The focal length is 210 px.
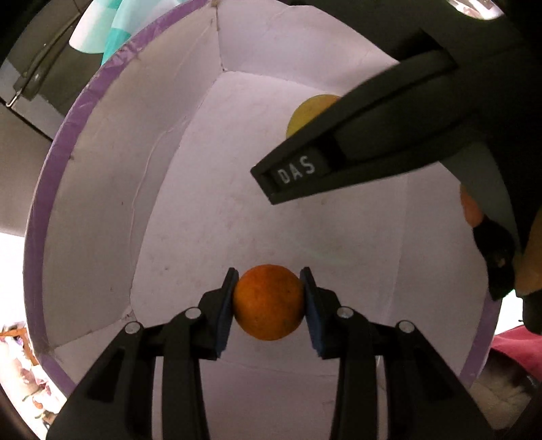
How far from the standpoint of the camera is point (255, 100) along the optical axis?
19.5 cm

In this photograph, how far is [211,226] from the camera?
170 millimetres

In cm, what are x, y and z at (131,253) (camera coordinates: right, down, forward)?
(-11.9, 2.6, 15.0)

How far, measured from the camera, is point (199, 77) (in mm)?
163

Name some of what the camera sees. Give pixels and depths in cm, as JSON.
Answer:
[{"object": "white box", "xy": [102, 190], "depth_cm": 10.3}]

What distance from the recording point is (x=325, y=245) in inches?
6.86

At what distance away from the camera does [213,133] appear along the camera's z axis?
186mm

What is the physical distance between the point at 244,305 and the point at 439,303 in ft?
0.470

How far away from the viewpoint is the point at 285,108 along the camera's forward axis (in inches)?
7.69

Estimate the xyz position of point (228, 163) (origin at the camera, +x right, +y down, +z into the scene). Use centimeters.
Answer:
(-3.8, -5.4, 18.1)

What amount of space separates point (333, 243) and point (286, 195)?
109mm

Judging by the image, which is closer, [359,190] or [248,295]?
[248,295]

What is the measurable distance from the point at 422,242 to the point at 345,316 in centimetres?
13.5

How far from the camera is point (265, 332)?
0.291 feet

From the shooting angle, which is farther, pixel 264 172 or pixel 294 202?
pixel 294 202

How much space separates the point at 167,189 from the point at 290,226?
11.6cm

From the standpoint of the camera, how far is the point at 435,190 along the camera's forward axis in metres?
0.148

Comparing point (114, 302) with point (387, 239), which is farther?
point (387, 239)
